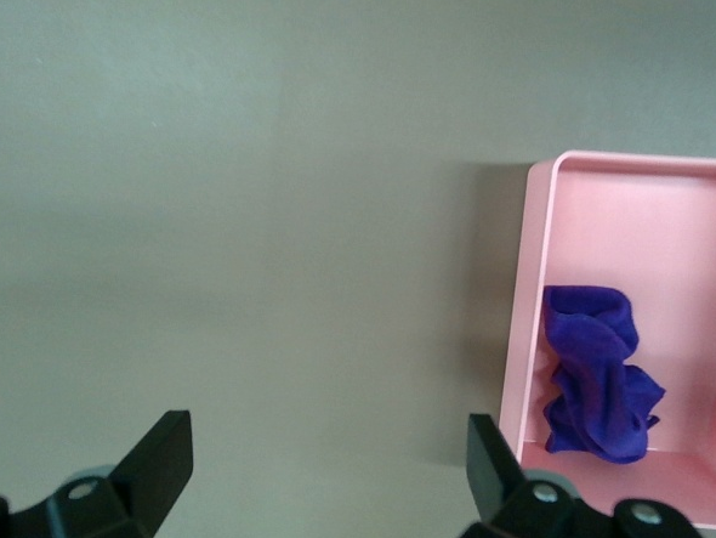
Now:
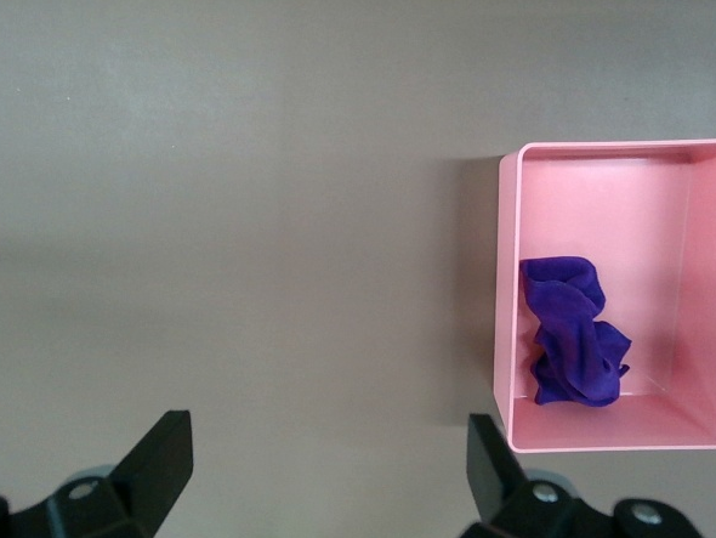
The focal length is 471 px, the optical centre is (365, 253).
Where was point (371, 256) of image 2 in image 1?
[371, 268]
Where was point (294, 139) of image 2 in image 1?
[292, 125]
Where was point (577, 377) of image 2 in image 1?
[598, 429]
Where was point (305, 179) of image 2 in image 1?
[301, 173]
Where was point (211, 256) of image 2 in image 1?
[190, 253]
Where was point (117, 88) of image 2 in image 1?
[94, 52]
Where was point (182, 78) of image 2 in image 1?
[169, 46]
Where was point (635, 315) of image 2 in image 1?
[672, 361]
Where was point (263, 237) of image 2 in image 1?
[250, 236]
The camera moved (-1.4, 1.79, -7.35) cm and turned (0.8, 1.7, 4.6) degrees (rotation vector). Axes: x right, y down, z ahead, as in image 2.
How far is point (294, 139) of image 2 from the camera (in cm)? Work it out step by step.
Match in image 1: (292, 125)
Lens distortion: small
Without the rotation = (292, 125) rotated by (-0.8, -1.7, -4.6) degrees = (268, 138)
Disparity in x = 268 − 294 = -26 px
Pixels from centre = 268 − 365 = -97 px
Depth = (focal length × move right − pixels from centre × move ahead) ÷ disparity = (471 × (-1.4) − (-97) × (-7.35)) ÷ (-26) = (-659.4 − 712.95) ÷ (-26) = -1372.35 ÷ (-26) = 52.8 cm
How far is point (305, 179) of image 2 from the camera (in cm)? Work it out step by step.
Match in image 1: (301, 173)
Lens distortion: small
Without the rotation = (301, 173) rotated by (-0.8, -1.7, -4.6) degrees = (281, 185)
Disparity in x = 281 − 305 = -24 px
Pixels from centre = 281 − 365 = -84 px
Depth = (focal length × move right − pixels from centre × move ahead) ÷ disparity = (471 × (-1.4) − (-84) × (-7.35)) ÷ (-24) = (-659.4 − 617.4) ÷ (-24) = -1276.8 ÷ (-24) = 53.2 cm
